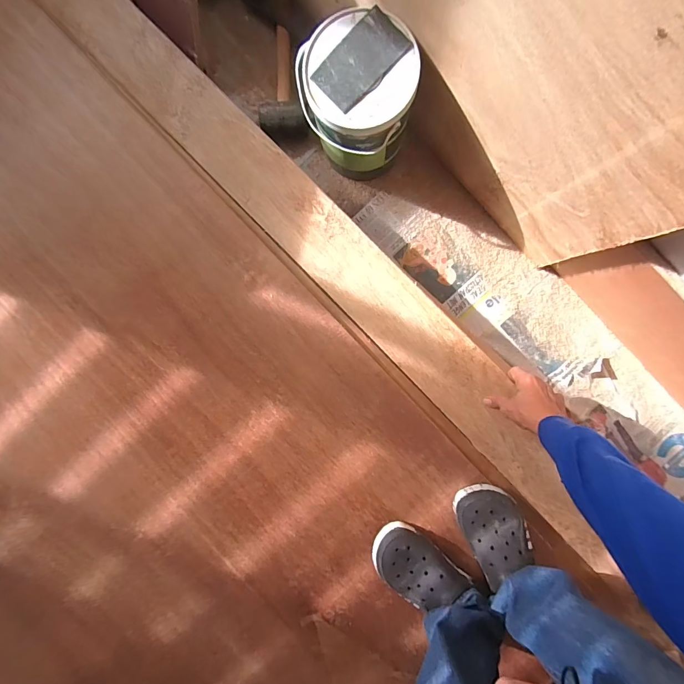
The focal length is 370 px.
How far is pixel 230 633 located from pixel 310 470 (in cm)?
37.8

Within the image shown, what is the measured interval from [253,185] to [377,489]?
64.5 cm

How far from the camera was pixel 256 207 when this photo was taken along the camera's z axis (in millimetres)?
716

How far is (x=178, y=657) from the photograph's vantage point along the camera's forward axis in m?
0.759

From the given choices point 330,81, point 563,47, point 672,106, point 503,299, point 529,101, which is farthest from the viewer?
point 503,299

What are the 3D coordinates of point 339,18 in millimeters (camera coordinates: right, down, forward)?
(-4, -471, 534)

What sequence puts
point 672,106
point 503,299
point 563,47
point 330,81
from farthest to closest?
point 503,299, point 330,81, point 563,47, point 672,106

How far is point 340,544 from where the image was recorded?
2.434 feet

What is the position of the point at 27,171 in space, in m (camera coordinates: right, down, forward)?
(-0.622, -0.339, 0.726)

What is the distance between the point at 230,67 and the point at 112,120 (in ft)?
0.847

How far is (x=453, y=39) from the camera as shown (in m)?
0.478

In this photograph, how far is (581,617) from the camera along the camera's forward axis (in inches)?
17.50

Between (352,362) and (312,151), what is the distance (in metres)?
0.444

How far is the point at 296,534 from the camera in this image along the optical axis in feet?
2.431

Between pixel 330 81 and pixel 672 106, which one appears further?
pixel 330 81

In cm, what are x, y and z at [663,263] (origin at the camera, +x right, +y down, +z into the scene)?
(46.1, -11.3, 52.7)

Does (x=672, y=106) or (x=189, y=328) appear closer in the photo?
(x=672, y=106)

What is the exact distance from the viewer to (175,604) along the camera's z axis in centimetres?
75.6

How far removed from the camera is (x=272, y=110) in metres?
0.698

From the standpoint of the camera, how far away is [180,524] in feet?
2.430

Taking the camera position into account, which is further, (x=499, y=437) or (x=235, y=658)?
(x=235, y=658)

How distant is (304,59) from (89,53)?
1.644 ft

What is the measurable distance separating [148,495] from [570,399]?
885 millimetres
